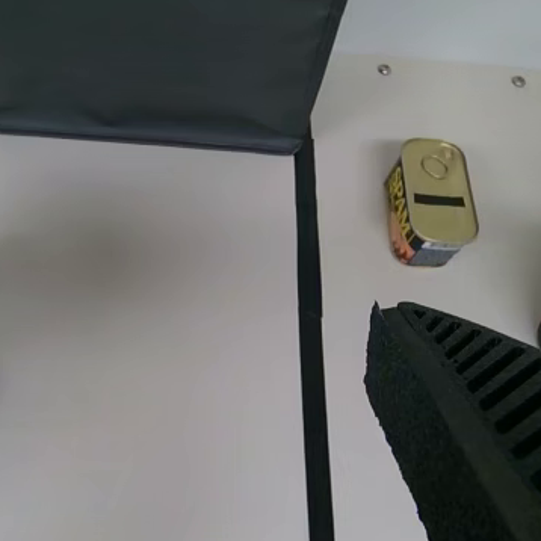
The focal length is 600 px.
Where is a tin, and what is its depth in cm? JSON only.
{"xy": [434, 222], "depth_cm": 46.5}
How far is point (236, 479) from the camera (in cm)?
41.7
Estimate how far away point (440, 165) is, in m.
0.493
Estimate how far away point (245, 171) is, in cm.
53.0
